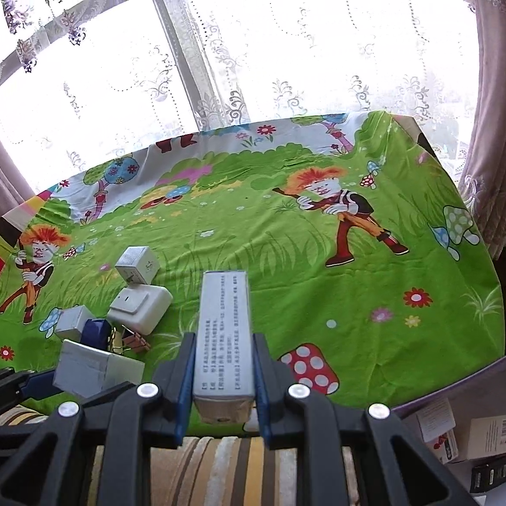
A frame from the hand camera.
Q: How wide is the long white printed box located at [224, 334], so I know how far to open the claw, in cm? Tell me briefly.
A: I'd say 2.2 cm.
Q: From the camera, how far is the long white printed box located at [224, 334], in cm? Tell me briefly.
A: I'd estimate 10.8 cm.
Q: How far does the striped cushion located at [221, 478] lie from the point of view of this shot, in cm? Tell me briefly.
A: Close to 13.0 cm.
